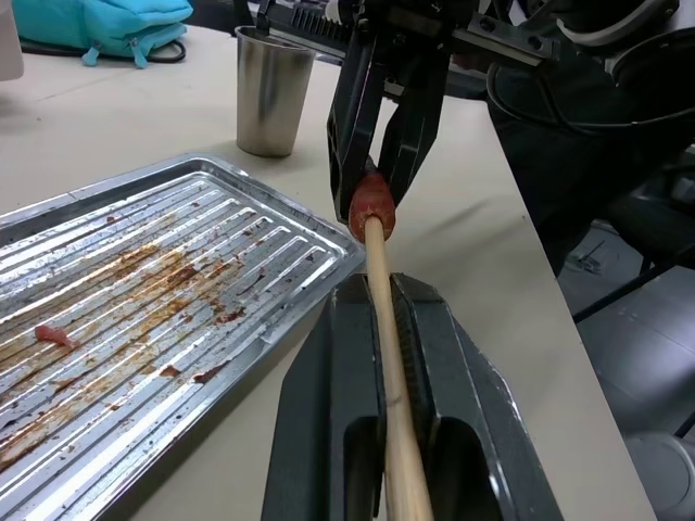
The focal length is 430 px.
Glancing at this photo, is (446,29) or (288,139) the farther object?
(288,139)

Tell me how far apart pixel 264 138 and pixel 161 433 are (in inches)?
10.40

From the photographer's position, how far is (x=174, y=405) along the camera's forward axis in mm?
149

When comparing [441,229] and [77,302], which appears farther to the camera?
[441,229]

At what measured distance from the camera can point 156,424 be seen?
0.463ft

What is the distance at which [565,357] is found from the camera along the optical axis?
225 millimetres

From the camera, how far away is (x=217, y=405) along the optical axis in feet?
0.49

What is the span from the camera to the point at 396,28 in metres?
0.15

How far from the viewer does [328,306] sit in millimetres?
79

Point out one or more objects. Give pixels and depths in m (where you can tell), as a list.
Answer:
- silver cup [272, 91]: 0.327 m
- wooden skewer [384, 327]

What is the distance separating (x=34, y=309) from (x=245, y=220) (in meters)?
0.12

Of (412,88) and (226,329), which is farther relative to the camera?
(226,329)

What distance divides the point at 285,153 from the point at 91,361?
0.25m

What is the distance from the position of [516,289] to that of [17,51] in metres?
0.40

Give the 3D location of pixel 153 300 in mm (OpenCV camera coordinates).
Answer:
(-87, 17, 191)

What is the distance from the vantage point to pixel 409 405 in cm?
6.8

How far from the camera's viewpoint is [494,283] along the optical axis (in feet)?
0.87

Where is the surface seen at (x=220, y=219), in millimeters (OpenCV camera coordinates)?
(-75, -25, 254)
